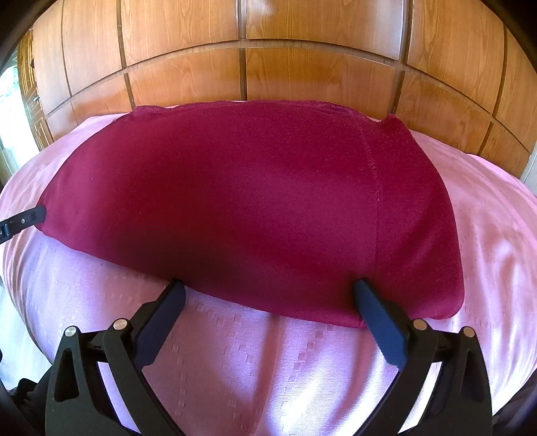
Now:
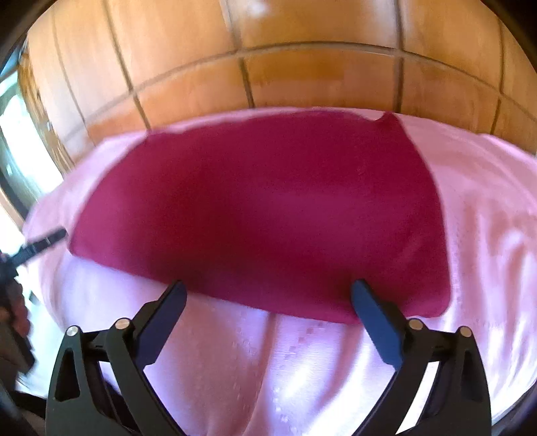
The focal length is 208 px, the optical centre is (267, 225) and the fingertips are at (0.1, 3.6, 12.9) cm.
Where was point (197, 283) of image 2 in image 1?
[184, 277]
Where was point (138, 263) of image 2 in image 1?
[113, 248]
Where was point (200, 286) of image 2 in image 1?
[187, 281]
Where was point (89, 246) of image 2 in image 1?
[59, 226]
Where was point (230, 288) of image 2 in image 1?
[221, 285]
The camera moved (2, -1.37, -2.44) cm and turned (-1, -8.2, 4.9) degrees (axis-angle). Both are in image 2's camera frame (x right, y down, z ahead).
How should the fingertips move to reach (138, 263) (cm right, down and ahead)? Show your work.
Match in image 1: (113, 248)
Lens distortion: too large to triangulate
Depth ~ 16.0 cm
Right of the camera ~ -11.7 cm
Down from the camera ~ 3.4 cm
Offset = (right, down, depth) - fingertips = (-11.7, 3.4, 16.0) - (0.1, 3.6, 12.9) = (-11.8, -0.2, 3.1) cm
Between the fingers? no
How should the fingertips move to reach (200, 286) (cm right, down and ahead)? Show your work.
Match in image 1: (187, 281)
Lens distortion: small
Corrected for the turn = (187, 281) rotated by (1, 8.2, -4.9) degrees = (224, 280)
Disparity in x = 224 - 200 = 24 px
Pixels from centre = 224 - 267 = -43 px
Depth = (focal length * move right - pixels from centre * move ahead) / disparity = (208 * 2 - (-43) * (-2.44)) / 24 = (416 - 104.92) / 24 = 311.08 / 24 = 13.0 cm
Right of the camera ~ -4.5 cm
Down from the camera ~ 4.1 cm
Offset = (right, down, depth) - fingertips = (-4.5, 4.1, 13.0) - (0.1, 3.6, 12.9) = (-4.6, 0.5, 0.1) cm
Between the fingers? maybe
